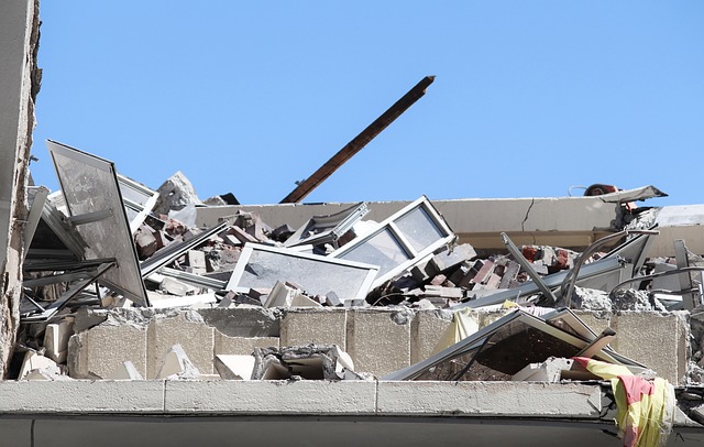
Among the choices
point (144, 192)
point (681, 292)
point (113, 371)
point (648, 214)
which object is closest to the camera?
point (113, 371)

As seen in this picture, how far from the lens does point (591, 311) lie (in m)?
16.1

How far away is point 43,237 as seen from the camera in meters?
18.2

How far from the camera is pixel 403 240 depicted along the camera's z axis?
24469 mm

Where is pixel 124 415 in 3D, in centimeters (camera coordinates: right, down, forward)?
(-114, 96, 1297)

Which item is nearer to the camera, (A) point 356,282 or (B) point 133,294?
(B) point 133,294

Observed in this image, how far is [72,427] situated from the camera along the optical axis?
43.2ft

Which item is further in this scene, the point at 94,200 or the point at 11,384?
the point at 94,200

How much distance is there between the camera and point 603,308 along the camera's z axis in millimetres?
17266

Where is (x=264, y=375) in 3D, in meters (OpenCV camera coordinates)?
(-0.46, 0.80, 13.55)

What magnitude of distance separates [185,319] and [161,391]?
11.2 feet

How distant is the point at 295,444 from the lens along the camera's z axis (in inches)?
522

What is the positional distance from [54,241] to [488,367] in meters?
5.08

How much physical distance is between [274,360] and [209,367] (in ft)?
7.89

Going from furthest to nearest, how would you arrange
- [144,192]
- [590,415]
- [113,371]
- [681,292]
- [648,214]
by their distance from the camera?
[648,214] → [144,192] → [681,292] → [113,371] → [590,415]

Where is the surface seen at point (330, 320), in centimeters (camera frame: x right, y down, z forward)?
(-13, 61, 1617)

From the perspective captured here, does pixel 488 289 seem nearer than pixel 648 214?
Yes

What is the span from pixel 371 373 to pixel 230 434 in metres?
2.74

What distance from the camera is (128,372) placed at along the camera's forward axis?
1509 centimetres

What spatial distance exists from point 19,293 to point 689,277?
6.28m

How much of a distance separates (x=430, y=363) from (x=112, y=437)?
5.79 feet

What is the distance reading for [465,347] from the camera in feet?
45.4

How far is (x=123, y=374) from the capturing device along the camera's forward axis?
49.6 ft
